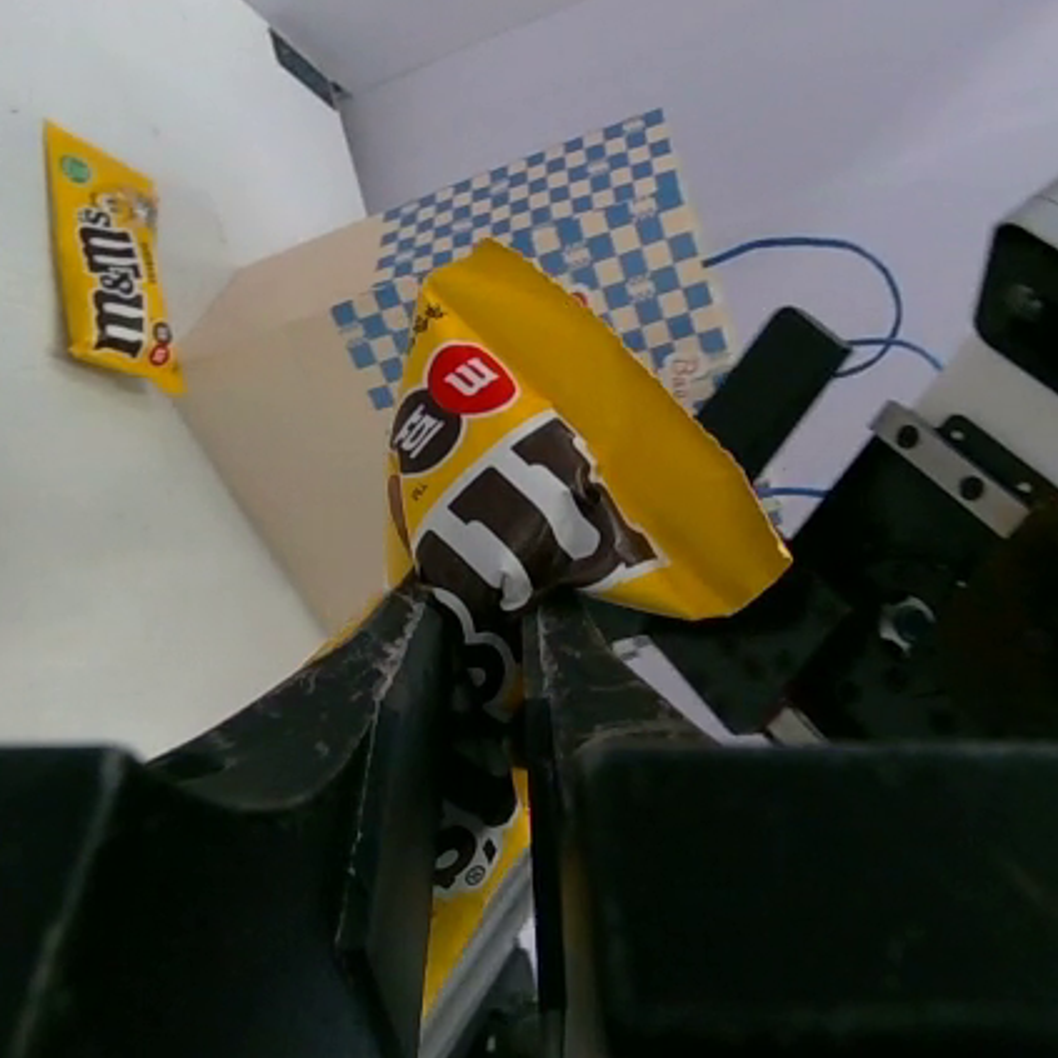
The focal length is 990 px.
Tell me the width of the packet @ column 106, row 203 in the real world. I need it in cm. Answer in JSON. Answer: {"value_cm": 4.6}
Please tell me the depth of the packet @ column 106, row 203 as seen from the camera. I need it in cm. Answer in JSON. Answer: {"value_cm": 48.6}
